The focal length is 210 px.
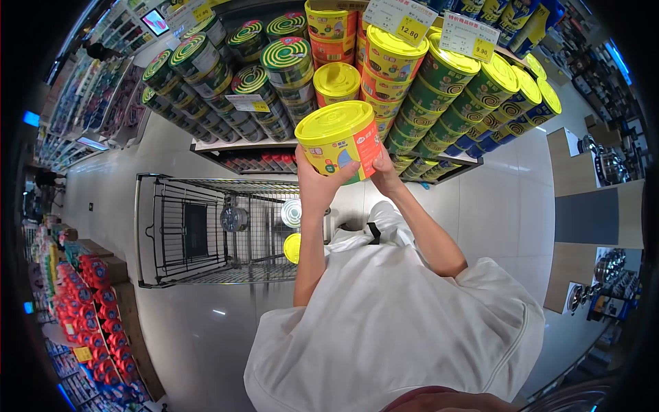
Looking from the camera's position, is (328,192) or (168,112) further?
(168,112)

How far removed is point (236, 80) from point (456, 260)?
803mm

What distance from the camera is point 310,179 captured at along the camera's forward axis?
1.142 ft

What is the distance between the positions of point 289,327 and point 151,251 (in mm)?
769

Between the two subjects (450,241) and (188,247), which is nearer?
(450,241)

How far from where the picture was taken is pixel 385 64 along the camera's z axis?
0.363m

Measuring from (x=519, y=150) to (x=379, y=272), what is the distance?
2.678 metres

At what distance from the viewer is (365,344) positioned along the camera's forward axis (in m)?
0.226

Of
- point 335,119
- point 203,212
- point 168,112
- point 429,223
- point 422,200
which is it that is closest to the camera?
point 335,119

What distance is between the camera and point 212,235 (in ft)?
3.299

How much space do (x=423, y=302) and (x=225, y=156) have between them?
1.366m

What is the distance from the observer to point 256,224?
167.1 cm

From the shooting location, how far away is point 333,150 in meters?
0.309

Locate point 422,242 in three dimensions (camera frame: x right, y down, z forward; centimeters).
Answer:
(19.3, 6.2, 43.7)

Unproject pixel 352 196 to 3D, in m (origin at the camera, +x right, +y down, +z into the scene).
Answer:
(0.130, -0.142, 1.593)

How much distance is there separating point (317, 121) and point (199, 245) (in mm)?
920

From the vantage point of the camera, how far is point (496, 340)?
0.160 meters

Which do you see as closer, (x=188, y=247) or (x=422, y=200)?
(x=188, y=247)

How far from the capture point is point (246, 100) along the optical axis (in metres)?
0.563

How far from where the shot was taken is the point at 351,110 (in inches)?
12.94

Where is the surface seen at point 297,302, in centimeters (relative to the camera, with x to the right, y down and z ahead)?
(-8.2, 18.8, 41.9)

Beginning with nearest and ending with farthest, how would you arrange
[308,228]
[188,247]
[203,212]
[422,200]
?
[308,228]
[188,247]
[203,212]
[422,200]

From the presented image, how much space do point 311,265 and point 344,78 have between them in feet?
1.673
